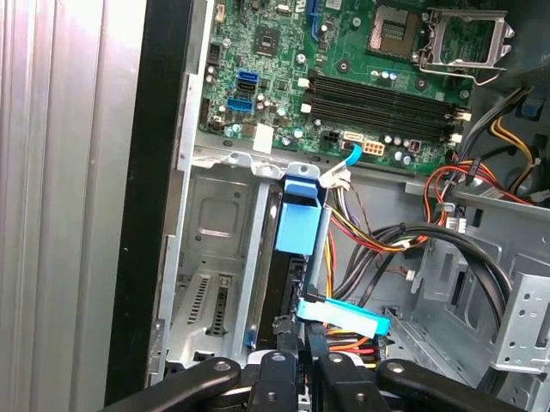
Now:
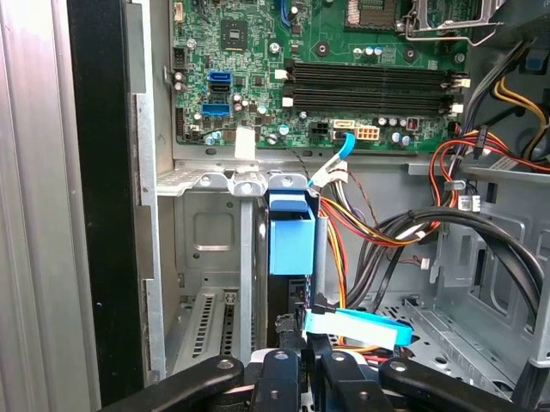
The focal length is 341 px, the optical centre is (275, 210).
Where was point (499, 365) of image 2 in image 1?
[463, 374]
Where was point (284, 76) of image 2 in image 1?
[306, 85]
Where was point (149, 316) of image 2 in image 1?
[166, 268]
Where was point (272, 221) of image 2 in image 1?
[285, 203]
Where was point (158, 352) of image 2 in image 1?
[167, 302]
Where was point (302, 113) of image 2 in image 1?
[317, 121]
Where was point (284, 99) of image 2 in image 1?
[303, 106]
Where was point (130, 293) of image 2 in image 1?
[154, 243]
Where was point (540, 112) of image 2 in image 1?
[528, 152]
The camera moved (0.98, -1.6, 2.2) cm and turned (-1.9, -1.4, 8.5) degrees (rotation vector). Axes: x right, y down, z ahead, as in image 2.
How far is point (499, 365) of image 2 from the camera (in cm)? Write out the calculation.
Same point in image 1: (463, 374)
Lens distortion: small
With the camera's turn undone = (463, 374) rotated by (1.9, 1.4, -8.5) degrees = (493, 333)
Disparity in y = 333 - 365 = -32 px
Pixels from centre = 333 - 210 = 123 px
Depth = (focal length * move down - pixels from centre * move ahead) / disparity = (341 * (-1.6) - 123 * 2.2) / (-32) = (-545.6 - 270.6) / (-32) = -816.2 / (-32) = 25.5 cm
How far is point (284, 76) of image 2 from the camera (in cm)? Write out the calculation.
Same point in image 1: (306, 85)
Lens distortion: small
With the camera's turn undone = (306, 85) rotated by (1.9, 1.4, -8.5) degrees = (295, 68)
Disparity in x = 295 - 284 = 11 px
Pixels from centre = 295 - 275 = 20 px
Depth = (focal length * move right - pixels from centre * move ahead) / disparity = (341 * 0.98 - 20 * 2.2) / 11 = (334.18 - 44) / 11 = 290.18 / 11 = 26.4 cm
